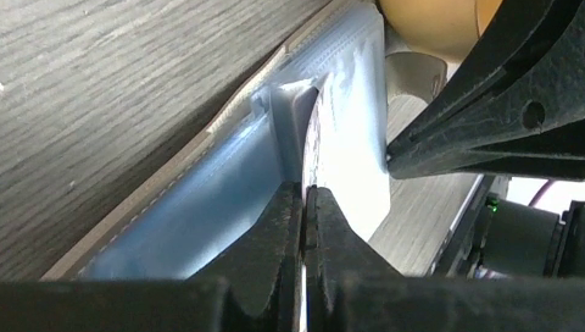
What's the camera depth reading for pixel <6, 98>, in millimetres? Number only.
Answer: 94
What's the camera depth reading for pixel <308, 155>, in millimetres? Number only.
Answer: 153
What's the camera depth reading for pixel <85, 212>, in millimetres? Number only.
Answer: 115
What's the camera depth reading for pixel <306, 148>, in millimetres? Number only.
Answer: 153
